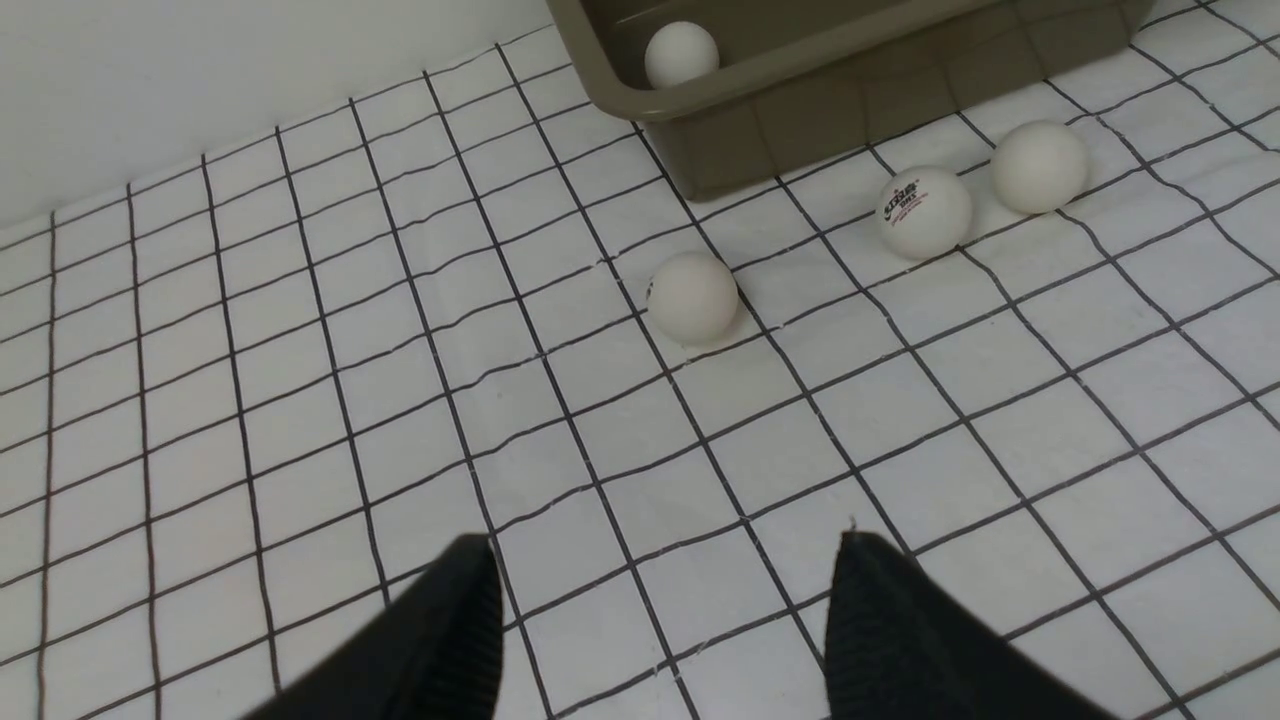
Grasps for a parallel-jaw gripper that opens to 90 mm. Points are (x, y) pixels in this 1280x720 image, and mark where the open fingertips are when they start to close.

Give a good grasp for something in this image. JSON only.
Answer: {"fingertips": [[963, 176], [1107, 198]]}

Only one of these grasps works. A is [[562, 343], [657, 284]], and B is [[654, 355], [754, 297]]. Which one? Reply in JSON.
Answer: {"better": "B", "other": "finger_hits_object"}

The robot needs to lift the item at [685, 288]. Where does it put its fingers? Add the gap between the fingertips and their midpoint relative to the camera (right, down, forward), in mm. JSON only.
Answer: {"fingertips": [[630, 329], [762, 302]], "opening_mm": 60, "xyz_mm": [23, -25, 402]}

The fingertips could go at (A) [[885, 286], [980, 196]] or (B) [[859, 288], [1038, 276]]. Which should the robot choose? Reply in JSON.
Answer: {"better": "A", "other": "misses"}

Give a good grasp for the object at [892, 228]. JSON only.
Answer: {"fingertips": [[851, 228], [992, 237]]}

